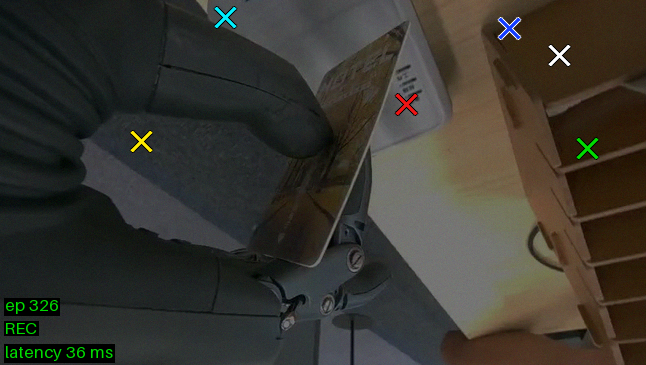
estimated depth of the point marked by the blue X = 0.174 metres
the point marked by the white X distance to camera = 0.143 metres
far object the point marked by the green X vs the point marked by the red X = the point marked by the red X
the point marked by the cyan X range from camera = 0.174 metres
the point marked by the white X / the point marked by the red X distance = 0.068 metres
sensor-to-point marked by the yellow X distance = 1.247 metres
